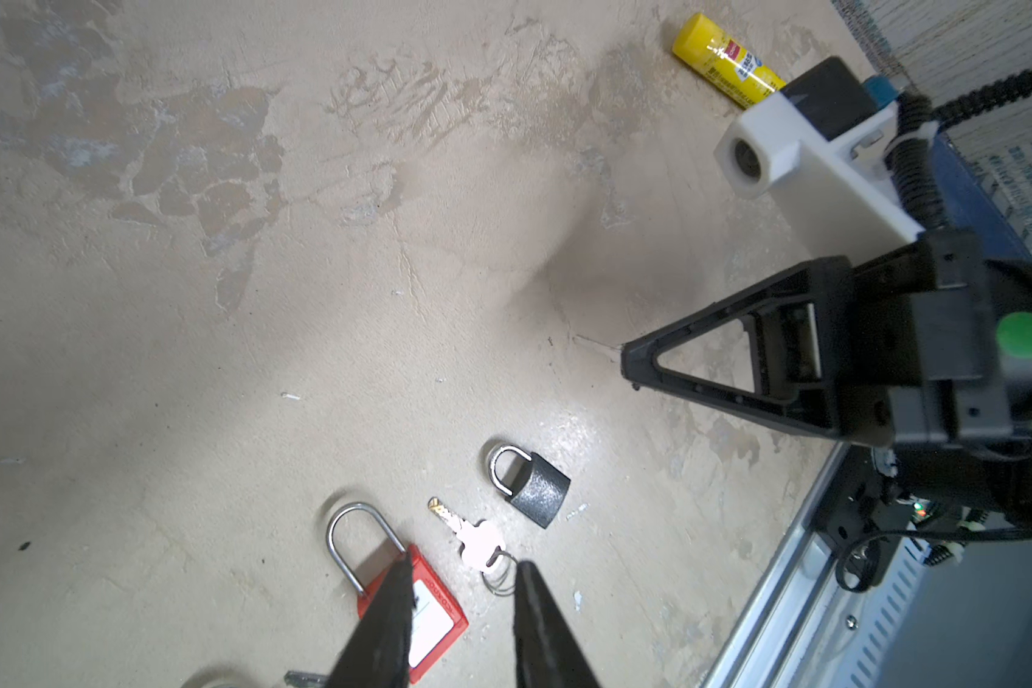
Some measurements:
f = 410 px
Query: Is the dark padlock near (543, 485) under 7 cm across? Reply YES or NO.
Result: YES
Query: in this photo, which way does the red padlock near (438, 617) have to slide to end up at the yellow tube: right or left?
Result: right
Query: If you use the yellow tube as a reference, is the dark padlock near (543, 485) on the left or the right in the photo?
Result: left
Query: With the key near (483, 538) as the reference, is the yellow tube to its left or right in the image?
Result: right
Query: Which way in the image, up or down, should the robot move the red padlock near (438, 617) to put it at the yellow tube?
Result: up
